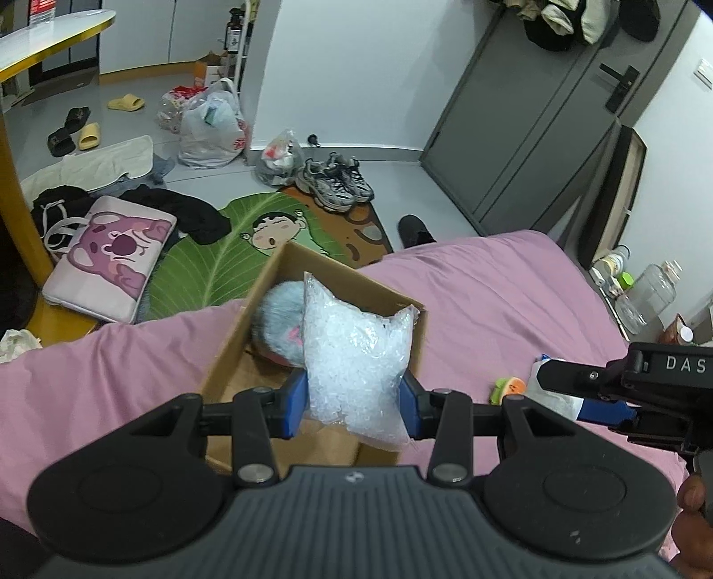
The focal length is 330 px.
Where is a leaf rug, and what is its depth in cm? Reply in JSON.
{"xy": [214, 263], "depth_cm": 89.0}
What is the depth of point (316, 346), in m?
0.14
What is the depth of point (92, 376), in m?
0.24
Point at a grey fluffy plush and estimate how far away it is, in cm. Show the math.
Position in the image: (279, 328)
Opposite edges: (277, 285), (277, 363)
Size in pixels = 363 − 285 = 78 px
Physical size ≈ 6.7 cm
Depth = focal length × physical size / size in pixels = 330 × 6.7 / 78 = 28.3 cm
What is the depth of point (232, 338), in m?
0.23
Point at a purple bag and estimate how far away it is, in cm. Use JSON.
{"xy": [112, 258], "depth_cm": 67.4}
